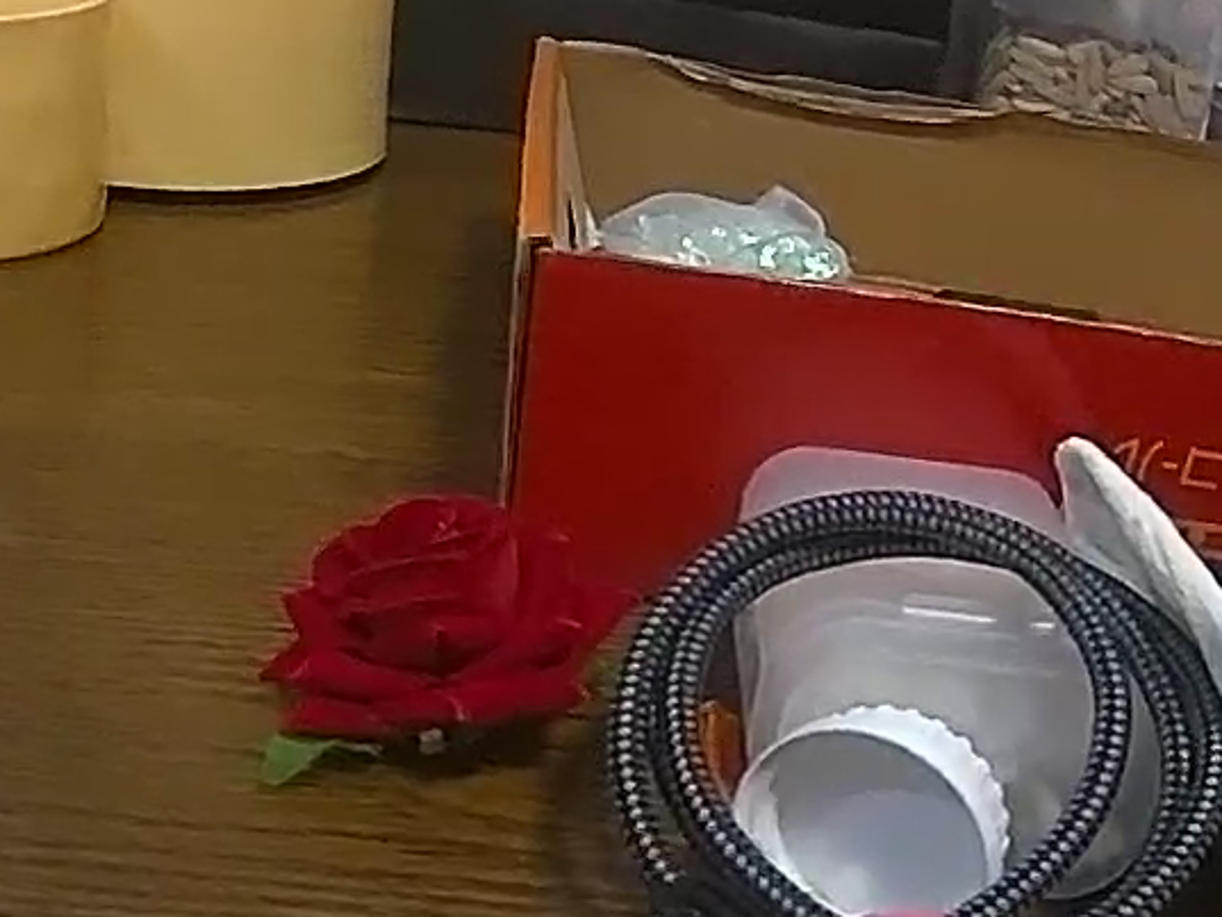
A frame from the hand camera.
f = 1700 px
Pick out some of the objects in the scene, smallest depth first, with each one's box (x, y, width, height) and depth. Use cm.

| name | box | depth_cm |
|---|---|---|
| white bottle cap | [733, 705, 275, 212] | 23.7 |
| red rose | [262, 496, 352, 246] | 27.1 |

